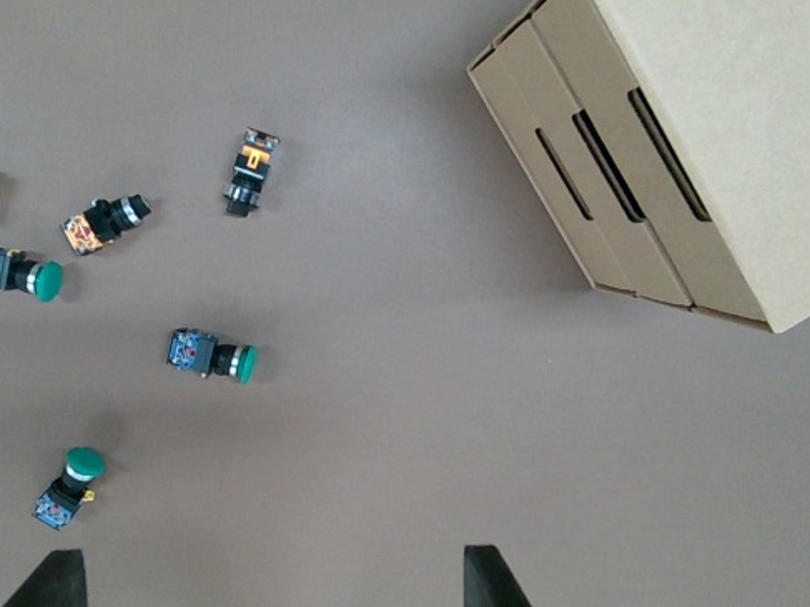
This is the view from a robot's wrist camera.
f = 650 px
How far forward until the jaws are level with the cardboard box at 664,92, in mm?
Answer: ~207 mm
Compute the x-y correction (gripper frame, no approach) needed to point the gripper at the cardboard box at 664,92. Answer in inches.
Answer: right 8.0 in and up 6.5 in
